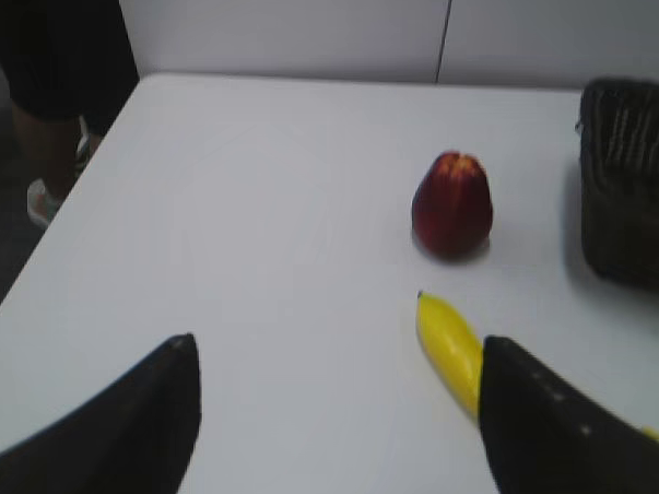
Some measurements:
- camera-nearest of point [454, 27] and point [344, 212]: point [344, 212]
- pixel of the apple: [452, 203]
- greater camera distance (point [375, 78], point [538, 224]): point [375, 78]
